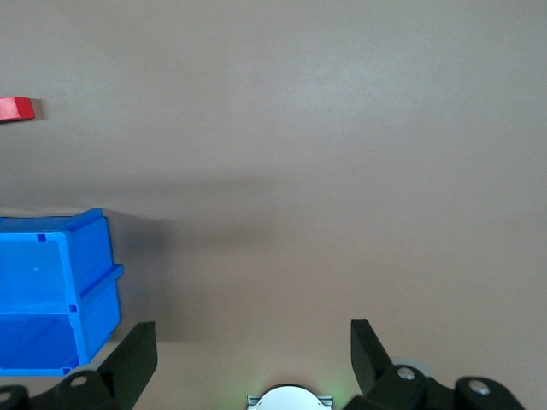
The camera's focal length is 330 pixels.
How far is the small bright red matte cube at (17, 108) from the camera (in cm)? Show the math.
True size ~ 3.8 cm
Edges: (17, 96), (17, 120)
Size in the image = 120 - 96 = 24 px
Distance from the camera = focal length * true size / size in the image = 330 * 3.8 / 24 = 52.2 cm
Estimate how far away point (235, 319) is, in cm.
67.1
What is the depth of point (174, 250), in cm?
64.0
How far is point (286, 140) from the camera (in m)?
0.58
